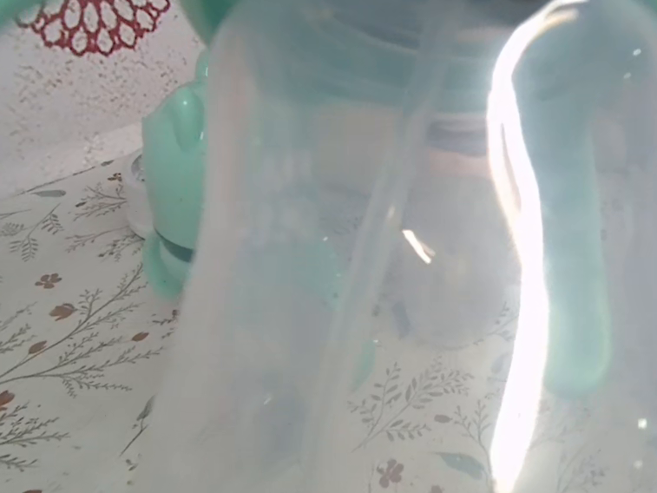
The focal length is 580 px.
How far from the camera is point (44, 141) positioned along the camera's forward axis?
624 mm

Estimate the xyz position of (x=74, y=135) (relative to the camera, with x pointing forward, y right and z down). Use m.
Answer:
(0.638, -0.240, -0.103)

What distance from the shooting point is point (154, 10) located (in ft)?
2.11

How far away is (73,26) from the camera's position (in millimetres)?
603

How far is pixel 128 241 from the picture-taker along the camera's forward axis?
50.1 cm

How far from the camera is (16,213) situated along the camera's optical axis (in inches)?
21.59

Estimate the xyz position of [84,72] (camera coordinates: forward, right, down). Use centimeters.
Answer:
(62.3, -22.6, -15.8)

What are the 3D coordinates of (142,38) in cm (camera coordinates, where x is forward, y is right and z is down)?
(64.4, -18.0, -19.9)

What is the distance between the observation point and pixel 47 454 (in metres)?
0.35

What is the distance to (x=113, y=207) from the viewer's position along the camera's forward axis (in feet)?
1.78

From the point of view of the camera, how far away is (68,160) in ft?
2.08

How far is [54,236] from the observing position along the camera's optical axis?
0.52m
